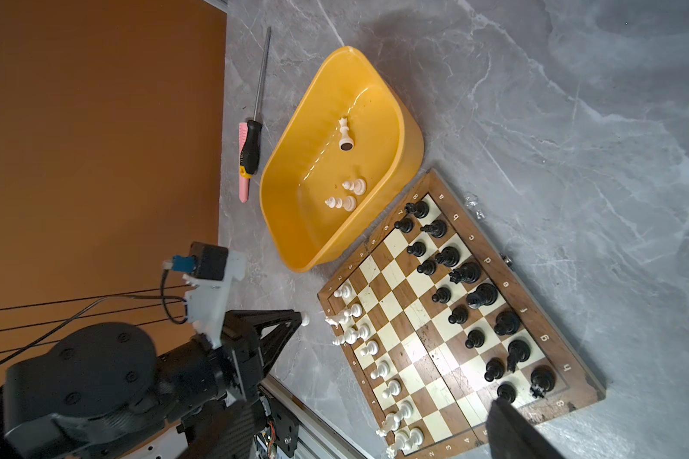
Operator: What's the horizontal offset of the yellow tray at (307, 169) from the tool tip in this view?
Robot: Left: 90 mm
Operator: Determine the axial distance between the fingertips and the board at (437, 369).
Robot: 163 mm
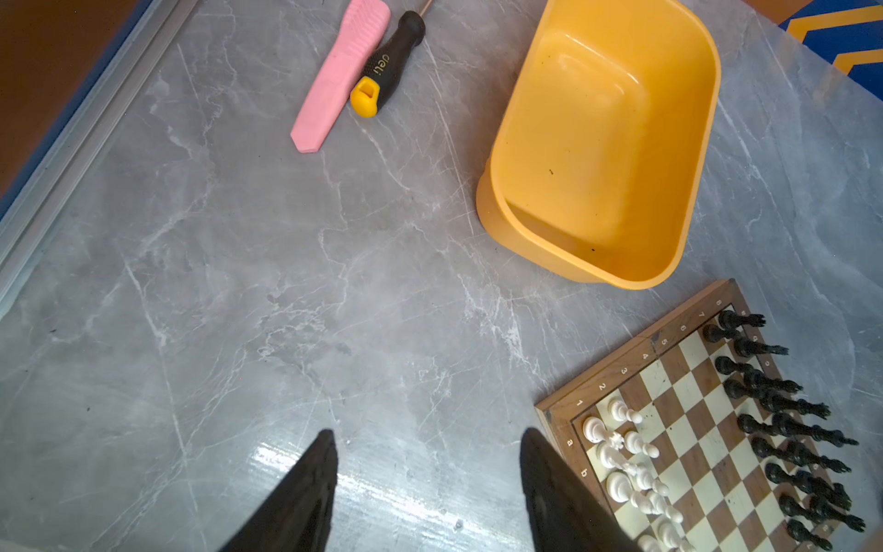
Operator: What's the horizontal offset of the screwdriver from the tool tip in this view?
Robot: Left: 35 mm
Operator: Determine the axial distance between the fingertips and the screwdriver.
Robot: 221 mm
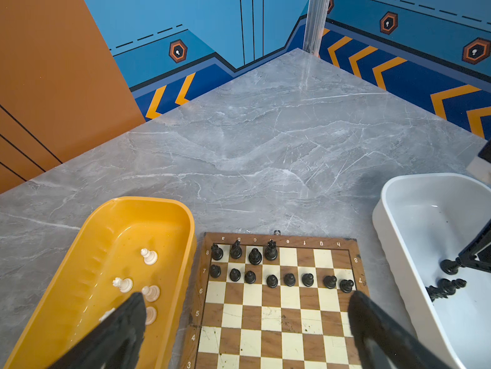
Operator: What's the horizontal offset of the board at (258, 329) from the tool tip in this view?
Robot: Right: 16 mm
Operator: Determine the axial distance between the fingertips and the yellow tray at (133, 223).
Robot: 236 mm
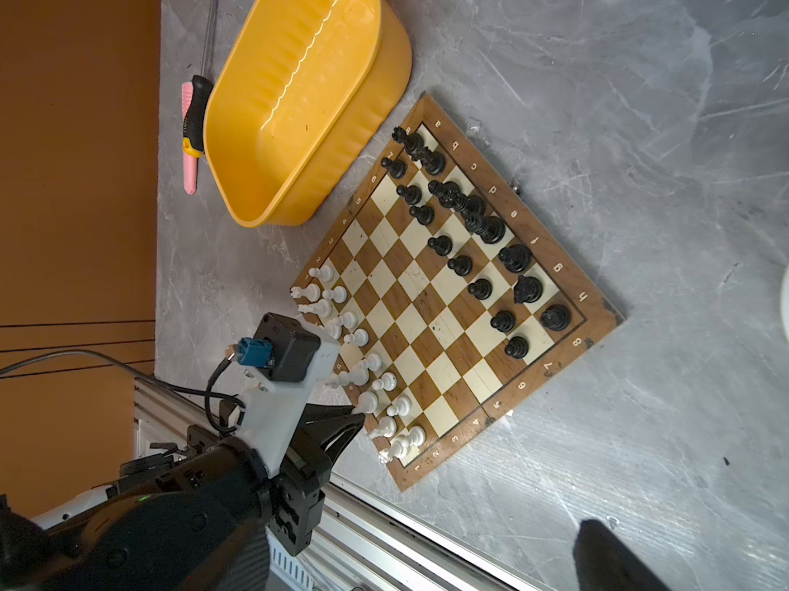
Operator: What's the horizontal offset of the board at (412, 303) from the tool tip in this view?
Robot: Left: 4 mm
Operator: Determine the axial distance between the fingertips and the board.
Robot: 248 mm
